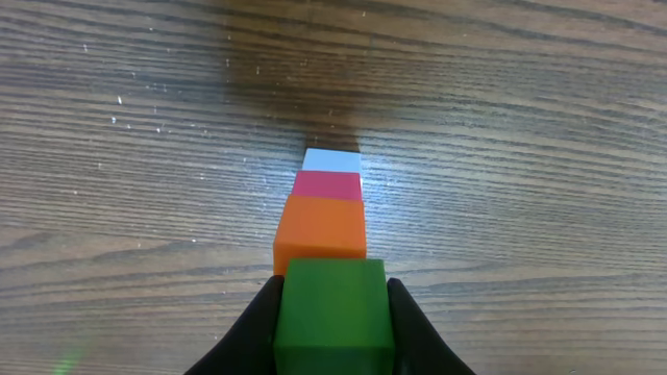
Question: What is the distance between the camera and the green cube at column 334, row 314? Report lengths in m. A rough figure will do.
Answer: 0.08m.

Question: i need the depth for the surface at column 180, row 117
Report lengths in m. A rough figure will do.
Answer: 0.16m.

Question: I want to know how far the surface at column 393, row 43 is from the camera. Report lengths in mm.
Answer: 139mm.

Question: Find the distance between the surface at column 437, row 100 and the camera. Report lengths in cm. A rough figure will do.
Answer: 15cm.

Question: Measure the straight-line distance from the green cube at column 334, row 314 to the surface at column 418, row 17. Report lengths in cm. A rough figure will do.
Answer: 12cm.

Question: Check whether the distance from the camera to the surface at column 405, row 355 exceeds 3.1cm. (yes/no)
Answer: Yes.

